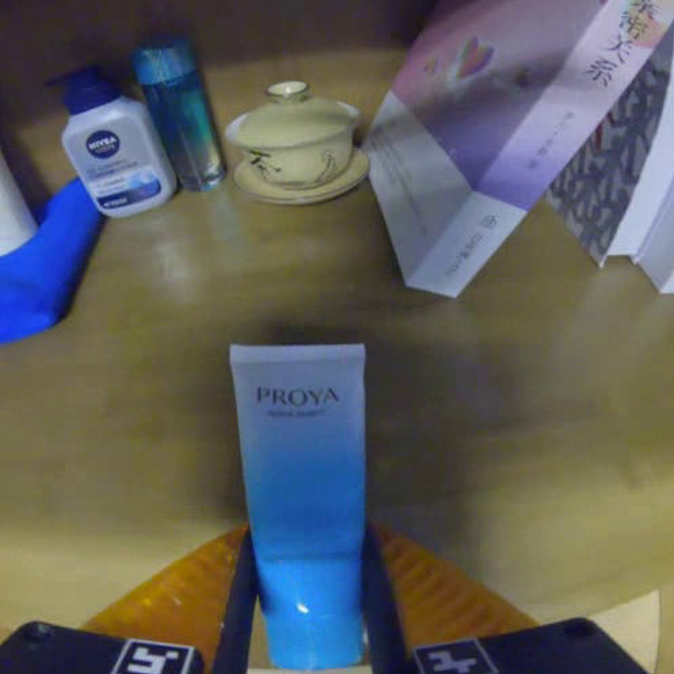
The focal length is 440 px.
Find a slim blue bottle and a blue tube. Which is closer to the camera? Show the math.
Slim blue bottle: pixel (168, 73), depth: about 19.5 cm
Blue tube: pixel (319, 586), depth: about 11.2 cm
Compare the depths: 11.2 < 19.5
Answer: blue tube
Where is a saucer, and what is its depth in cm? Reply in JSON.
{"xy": [246, 175], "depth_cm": 25.8}
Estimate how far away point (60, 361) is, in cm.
21.0
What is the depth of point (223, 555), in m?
0.12
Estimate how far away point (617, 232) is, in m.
0.18
